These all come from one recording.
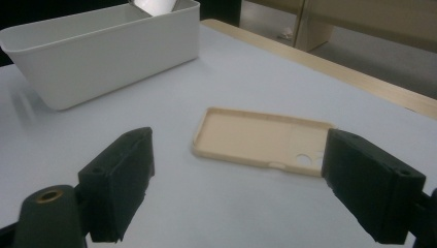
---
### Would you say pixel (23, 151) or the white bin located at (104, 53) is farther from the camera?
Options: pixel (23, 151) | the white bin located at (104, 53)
the white bin located at (104, 53)

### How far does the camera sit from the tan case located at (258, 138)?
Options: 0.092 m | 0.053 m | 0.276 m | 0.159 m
0.276 m

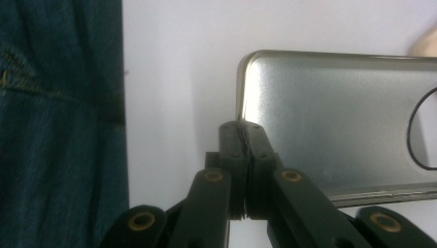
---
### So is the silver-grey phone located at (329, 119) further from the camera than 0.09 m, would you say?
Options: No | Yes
Yes

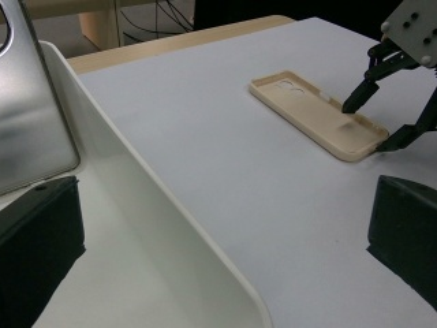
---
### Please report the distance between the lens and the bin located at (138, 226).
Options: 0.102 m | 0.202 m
0.202 m

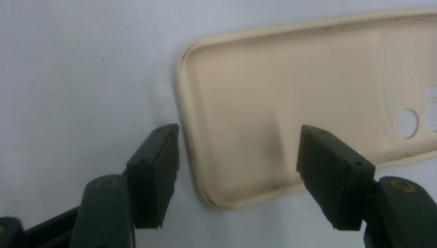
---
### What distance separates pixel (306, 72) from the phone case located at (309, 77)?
0.003 m

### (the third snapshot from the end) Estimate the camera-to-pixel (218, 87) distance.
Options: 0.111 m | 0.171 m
0.171 m

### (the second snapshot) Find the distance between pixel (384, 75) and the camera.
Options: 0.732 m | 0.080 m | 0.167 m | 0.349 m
0.167 m

